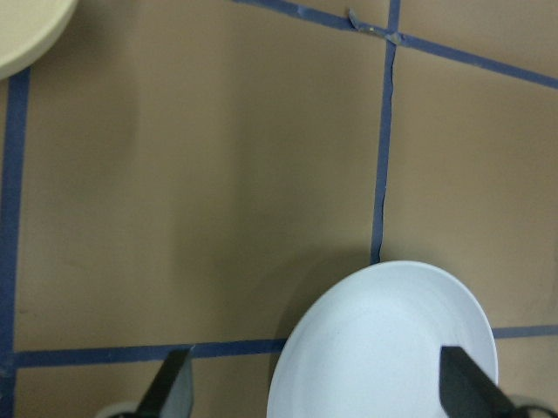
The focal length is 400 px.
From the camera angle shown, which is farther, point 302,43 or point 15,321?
point 302,43

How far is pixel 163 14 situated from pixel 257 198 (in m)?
0.13

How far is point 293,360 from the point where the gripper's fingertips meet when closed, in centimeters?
12.4

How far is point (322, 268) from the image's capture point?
296 millimetres

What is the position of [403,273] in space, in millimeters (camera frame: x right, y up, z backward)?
(90, -46, -300)

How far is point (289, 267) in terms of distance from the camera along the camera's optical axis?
28.7cm

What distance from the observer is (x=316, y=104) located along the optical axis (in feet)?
0.96

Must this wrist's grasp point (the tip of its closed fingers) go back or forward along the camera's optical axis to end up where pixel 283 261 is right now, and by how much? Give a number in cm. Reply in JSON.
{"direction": "forward", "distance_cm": 12.5}

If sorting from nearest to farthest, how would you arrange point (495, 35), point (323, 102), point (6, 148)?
point (6, 148)
point (323, 102)
point (495, 35)

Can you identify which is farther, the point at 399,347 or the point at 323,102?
the point at 399,347

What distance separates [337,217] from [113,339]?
0.559 feet

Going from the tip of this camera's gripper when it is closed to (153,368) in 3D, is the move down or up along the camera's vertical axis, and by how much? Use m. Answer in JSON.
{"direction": "down", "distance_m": 0.042}

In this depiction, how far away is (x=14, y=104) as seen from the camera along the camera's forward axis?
22.3 centimetres

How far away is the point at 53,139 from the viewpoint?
23.1 cm

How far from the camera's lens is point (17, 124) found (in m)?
0.23

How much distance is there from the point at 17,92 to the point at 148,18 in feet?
0.29

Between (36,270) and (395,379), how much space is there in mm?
266

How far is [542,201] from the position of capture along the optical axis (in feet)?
1.25

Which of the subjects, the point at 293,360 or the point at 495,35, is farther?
the point at 495,35

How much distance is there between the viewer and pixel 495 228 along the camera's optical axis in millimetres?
358

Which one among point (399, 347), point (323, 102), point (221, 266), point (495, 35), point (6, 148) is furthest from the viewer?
point (495, 35)

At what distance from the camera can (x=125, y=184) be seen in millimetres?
246

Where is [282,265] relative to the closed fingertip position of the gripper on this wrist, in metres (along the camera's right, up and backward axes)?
(-0.011, 0.019, -0.125)

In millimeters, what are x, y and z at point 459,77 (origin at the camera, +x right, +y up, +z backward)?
(149, 112, -340)

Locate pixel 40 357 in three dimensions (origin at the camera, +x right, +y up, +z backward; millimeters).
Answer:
(-138, -84, -231)

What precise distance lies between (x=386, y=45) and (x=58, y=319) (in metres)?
0.29
